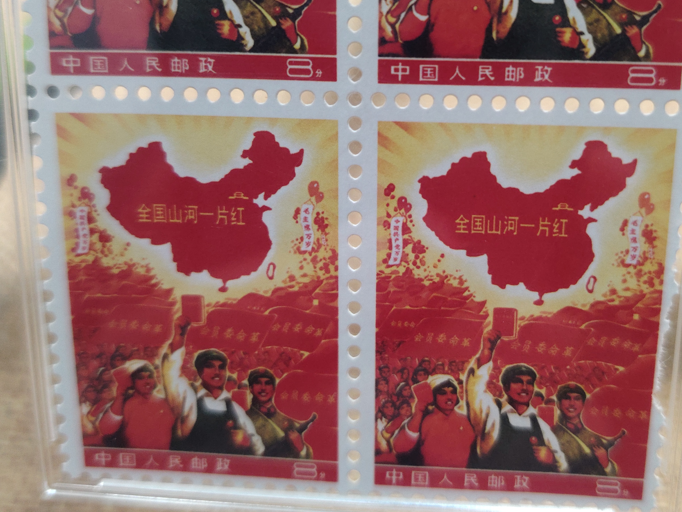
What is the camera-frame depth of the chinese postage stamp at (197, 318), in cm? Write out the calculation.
Opposite edges: (195, 116), (195, 472)
Actual size across the view ≈ 3.5 cm
Apparent size = 472 - 116 = 356 px
Focal length ≈ 790 px
Distance = focal length * actual size / apparent size = 790 * 3.5 / 356 = 7.8 cm
